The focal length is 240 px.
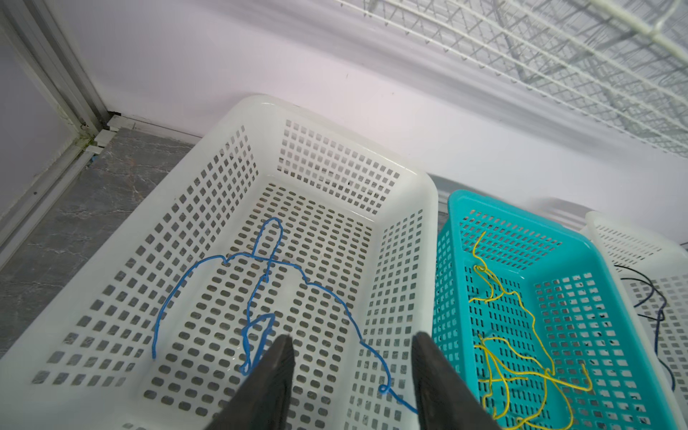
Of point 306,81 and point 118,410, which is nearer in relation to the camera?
point 118,410

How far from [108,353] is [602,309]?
552 mm

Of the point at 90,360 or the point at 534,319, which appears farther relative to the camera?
the point at 534,319

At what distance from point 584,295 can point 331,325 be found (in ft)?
1.20

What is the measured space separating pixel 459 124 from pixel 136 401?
463mm

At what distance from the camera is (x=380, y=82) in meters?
0.30

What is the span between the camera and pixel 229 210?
11.71 inches

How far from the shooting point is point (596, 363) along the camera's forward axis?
0.32m

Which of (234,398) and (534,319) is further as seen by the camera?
(534,319)

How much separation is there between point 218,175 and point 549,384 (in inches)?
20.05

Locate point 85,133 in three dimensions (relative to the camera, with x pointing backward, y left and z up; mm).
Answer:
(-341, 371, 103)

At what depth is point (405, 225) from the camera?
0.32 m

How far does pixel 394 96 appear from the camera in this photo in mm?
318

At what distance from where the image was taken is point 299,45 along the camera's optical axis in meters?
0.28

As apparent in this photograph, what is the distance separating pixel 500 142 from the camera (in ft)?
1.21

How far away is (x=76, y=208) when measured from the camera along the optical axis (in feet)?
0.89

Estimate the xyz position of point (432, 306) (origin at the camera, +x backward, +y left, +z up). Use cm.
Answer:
(-23.0, -8.0, -8.4)
